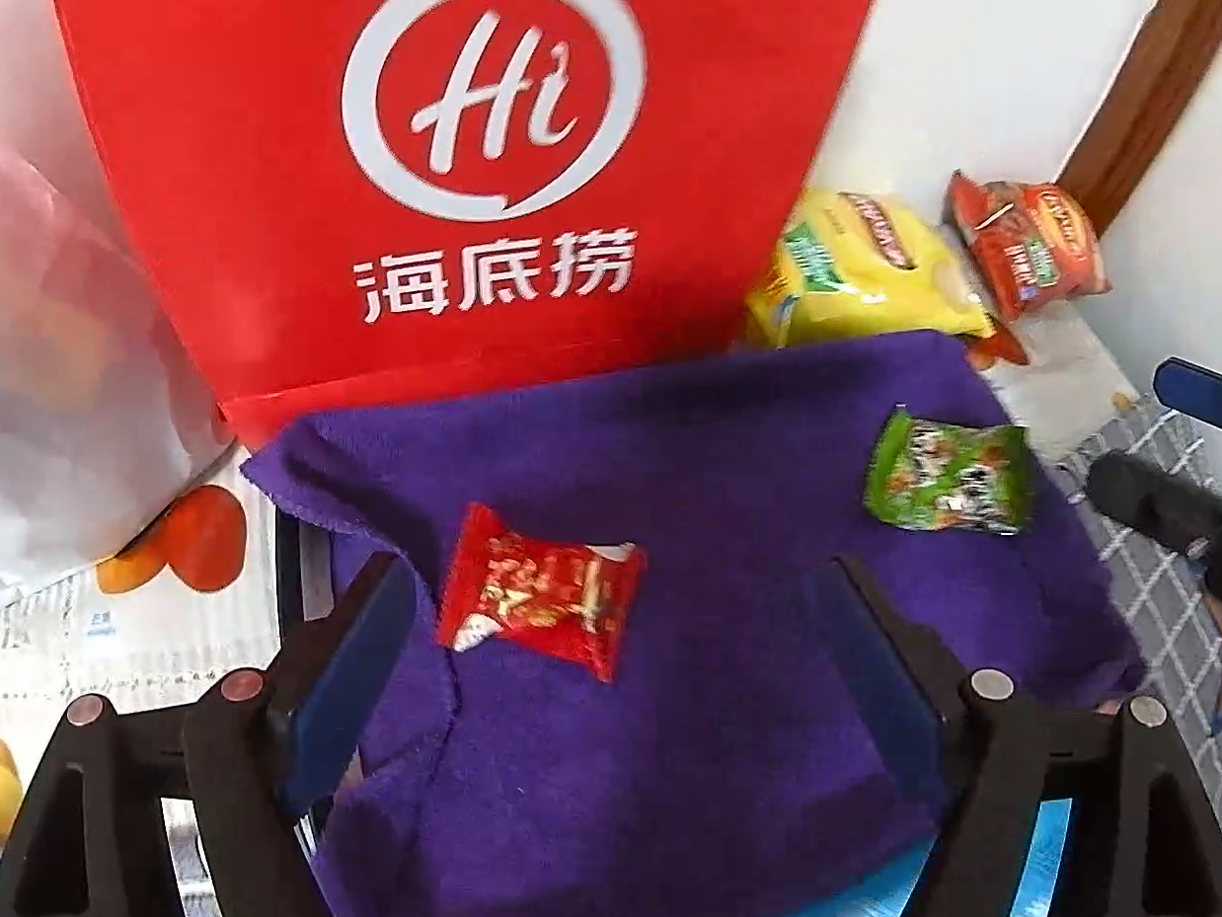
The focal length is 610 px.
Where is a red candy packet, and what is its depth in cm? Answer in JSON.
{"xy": [539, 593], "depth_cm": 19.6}
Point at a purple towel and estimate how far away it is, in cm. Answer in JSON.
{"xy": [707, 603], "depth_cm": 22.5}
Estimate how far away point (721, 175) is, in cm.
19.2
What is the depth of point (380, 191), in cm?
15.8
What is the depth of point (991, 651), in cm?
21.8
